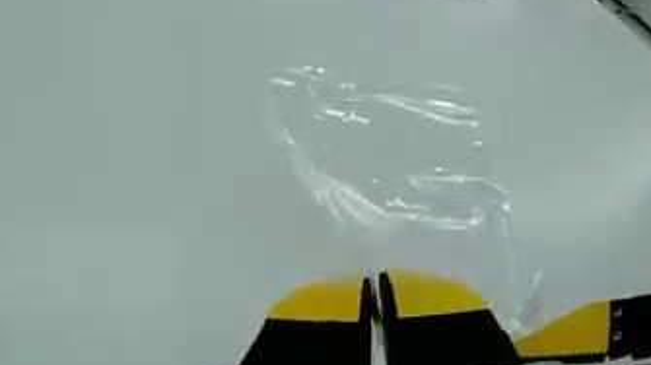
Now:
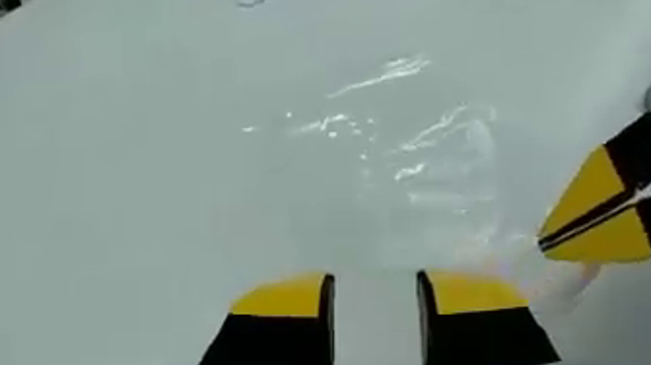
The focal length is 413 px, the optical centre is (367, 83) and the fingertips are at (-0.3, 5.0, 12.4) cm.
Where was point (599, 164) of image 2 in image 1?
[596, 316]
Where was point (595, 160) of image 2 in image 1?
[593, 310]
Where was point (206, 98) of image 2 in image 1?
[235, 31]
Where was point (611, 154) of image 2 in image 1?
[612, 313]
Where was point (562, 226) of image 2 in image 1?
[536, 355]
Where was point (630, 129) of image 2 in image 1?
[639, 299]
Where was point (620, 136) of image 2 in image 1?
[628, 301]
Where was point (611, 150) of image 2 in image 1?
[613, 309]
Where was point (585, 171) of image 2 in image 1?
[579, 315]
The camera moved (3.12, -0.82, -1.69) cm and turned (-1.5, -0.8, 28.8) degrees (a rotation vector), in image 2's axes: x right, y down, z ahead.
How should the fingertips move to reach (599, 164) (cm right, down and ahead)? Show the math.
In image 1: (596, 316)
Lens distortion: too large to triangulate
Depth by eye ≈ 13.6 cm
Right of the camera ≈ 8.8 cm
Down from the camera ≈ 3.0 cm
Offset = (right, down, depth) − fingertips = (8.8, 3.0, 13.6) − (-0.3, 5.0, 12.4) = (9.1, -2.0, 1.2) cm
Between the fingers? no
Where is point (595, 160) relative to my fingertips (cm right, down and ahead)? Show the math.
In image 1: (593, 310)
Lens distortion: too large to triangulate
Depth by eye ≈ 13.8 cm
Right of the camera ≈ 8.7 cm
Down from the camera ≈ 2.9 cm
Offset = (right, down, depth) − fingertips = (8.7, 2.9, 13.8) − (-0.3, 5.0, 12.4) = (9.0, -2.1, 1.4) cm
Between the fingers? no
